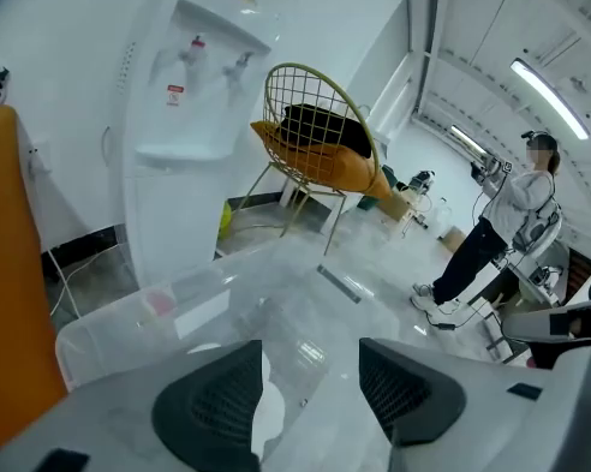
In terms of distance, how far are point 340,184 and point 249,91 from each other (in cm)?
34.3

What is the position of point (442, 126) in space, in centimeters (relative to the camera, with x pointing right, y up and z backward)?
(386.1, 309.0, -364.7)

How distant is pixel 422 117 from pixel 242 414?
242.17 inches

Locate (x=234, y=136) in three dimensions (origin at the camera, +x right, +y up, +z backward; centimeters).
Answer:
(-16.2, 26.5, -44.8)

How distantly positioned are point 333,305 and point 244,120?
604 mm

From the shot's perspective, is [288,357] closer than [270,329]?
Yes

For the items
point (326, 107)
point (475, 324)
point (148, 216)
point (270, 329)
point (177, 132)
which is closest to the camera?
point (177, 132)

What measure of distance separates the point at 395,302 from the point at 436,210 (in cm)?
497.1

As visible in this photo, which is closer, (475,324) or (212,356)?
(212,356)

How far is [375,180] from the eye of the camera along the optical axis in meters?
0.546

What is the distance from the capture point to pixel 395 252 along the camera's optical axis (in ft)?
5.727

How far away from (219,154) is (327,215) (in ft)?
4.366

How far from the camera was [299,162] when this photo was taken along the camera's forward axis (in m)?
0.528

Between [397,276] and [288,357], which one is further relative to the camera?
[397,276]

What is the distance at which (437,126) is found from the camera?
3.738 metres

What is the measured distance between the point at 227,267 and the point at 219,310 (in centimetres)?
13.5

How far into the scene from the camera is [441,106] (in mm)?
2952

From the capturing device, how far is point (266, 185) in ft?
3.999

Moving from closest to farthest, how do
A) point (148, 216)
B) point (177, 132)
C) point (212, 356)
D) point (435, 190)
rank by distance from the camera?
point (212, 356)
point (177, 132)
point (148, 216)
point (435, 190)

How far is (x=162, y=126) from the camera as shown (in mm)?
308

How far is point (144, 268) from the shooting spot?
439 mm

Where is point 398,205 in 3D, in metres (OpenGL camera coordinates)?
(1.942, 0.607, -3.136)

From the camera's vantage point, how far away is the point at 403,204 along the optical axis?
10.132ft
